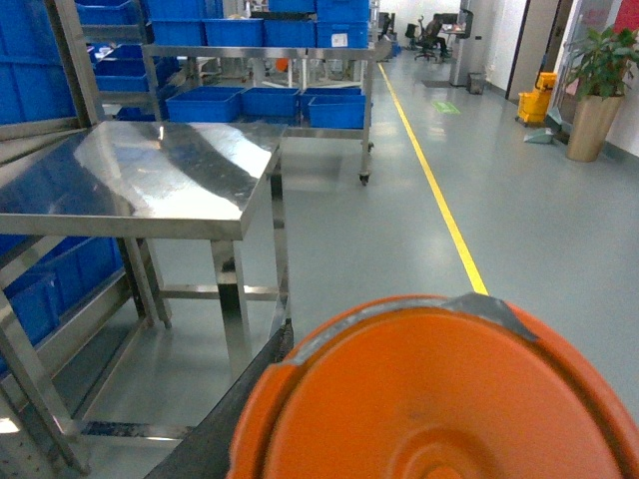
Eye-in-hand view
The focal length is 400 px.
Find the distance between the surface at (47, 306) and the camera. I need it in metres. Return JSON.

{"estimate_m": 1.078}

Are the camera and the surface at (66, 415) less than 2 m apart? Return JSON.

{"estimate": true}

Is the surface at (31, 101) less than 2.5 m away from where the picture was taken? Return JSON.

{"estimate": true}

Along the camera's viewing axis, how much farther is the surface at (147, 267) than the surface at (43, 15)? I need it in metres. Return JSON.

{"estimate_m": 0.380}

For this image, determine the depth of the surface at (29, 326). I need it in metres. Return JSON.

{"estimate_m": 1.020}

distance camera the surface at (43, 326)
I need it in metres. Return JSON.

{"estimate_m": 1.068}

